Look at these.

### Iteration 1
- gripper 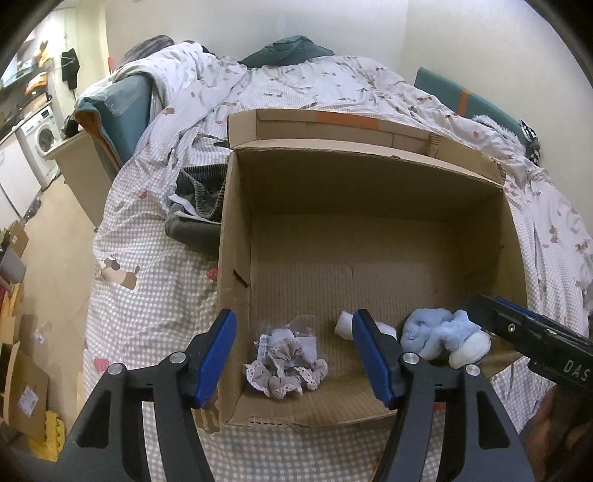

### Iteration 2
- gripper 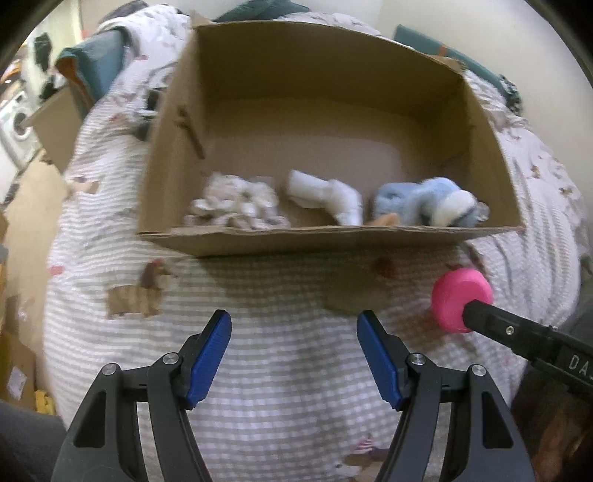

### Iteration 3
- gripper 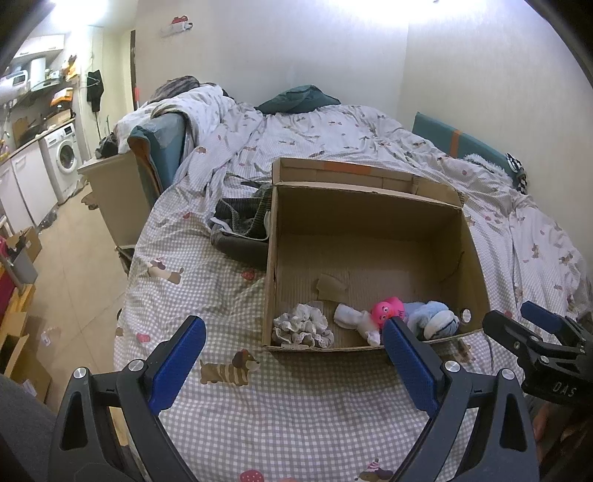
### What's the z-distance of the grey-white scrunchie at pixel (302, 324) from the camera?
around 24.4 centimeters

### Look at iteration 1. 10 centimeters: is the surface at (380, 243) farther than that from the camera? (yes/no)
yes

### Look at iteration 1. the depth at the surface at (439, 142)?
around 28.2 centimeters

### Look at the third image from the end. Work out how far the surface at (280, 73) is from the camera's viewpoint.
around 92.4 centimeters

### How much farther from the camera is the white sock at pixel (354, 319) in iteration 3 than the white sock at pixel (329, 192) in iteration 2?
9.9 centimeters

